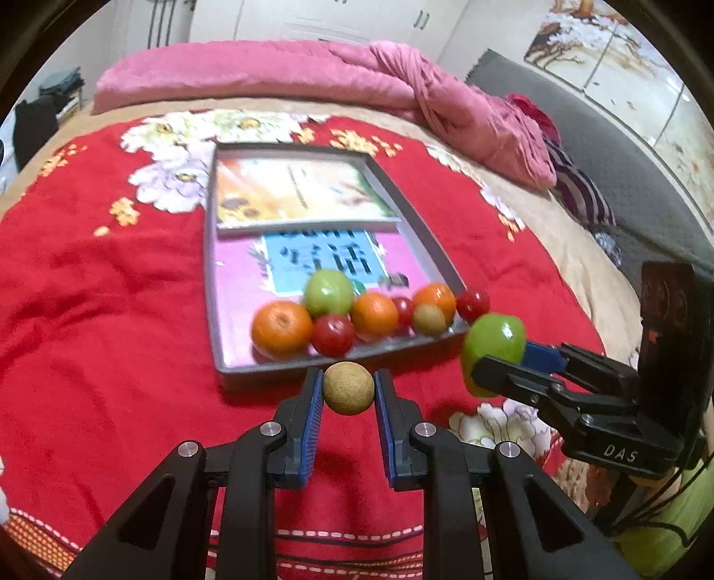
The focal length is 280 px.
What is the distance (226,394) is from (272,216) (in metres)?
0.171

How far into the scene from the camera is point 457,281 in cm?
26.2

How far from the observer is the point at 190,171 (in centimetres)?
26.7

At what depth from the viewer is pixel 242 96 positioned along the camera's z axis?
47.8 cm

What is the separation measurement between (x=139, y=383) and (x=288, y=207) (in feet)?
0.705

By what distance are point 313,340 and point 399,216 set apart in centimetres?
21.7

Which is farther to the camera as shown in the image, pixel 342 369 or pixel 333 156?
pixel 333 156

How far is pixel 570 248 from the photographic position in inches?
21.45

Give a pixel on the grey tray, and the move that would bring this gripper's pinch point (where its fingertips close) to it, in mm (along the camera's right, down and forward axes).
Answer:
(286, 367), offset (-38, 1, 25)

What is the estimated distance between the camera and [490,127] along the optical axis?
1.781 ft

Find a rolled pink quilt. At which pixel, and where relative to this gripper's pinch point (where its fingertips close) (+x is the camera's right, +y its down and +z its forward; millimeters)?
(313,76), offset (-97, -614, 382)

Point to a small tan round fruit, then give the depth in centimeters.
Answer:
(348, 388), 10.6 centimeters

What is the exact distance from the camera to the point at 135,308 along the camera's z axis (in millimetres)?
174

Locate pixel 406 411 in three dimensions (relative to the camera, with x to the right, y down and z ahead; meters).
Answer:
(0.019, 0.037, 0.090)

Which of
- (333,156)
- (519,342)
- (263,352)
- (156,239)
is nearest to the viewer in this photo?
(519,342)

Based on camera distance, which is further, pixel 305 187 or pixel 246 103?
pixel 246 103

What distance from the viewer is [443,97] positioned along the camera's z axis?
20.94 inches

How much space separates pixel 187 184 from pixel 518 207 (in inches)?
26.33

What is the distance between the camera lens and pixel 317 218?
0.880ft

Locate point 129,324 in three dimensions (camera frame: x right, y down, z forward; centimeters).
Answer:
(-17.4, 1.5, 16.4)
